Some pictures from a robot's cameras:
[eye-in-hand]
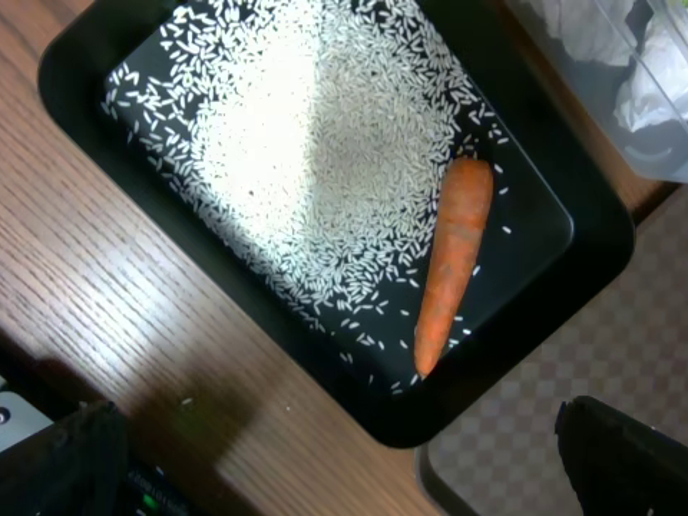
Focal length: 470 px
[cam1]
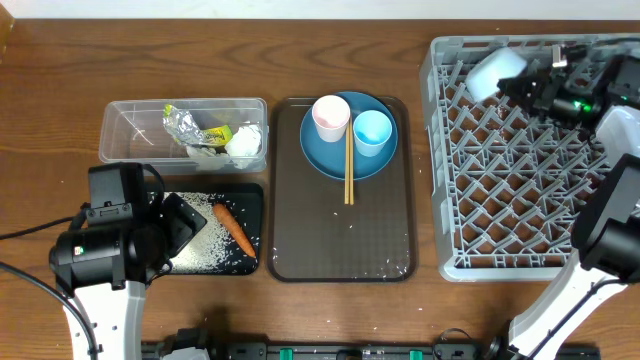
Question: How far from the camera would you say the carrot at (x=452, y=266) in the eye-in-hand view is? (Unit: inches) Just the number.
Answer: 10.3

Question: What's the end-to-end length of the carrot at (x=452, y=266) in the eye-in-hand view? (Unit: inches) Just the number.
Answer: 5.0

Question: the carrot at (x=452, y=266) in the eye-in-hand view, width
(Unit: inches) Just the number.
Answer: 1.0

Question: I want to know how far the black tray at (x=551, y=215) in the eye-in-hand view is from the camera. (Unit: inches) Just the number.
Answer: 11.3

